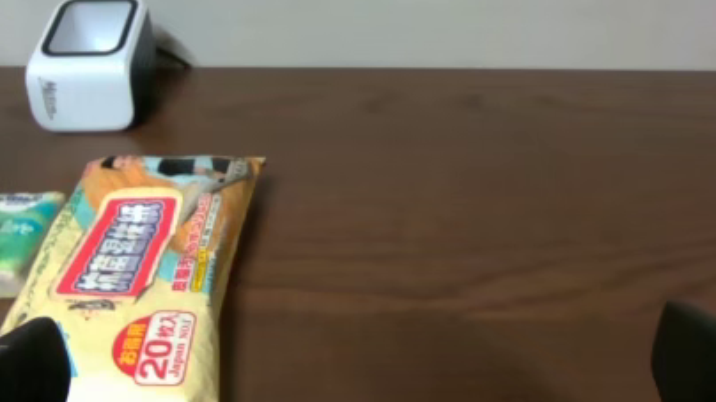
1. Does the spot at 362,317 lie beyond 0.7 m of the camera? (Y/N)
N
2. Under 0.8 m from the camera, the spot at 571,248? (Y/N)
Y
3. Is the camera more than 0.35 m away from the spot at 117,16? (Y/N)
Y
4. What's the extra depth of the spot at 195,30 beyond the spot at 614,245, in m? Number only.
0.216
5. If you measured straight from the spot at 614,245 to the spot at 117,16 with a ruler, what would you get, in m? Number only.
0.447
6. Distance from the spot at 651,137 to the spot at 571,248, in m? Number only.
0.179
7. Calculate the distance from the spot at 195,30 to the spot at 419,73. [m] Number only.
0.237
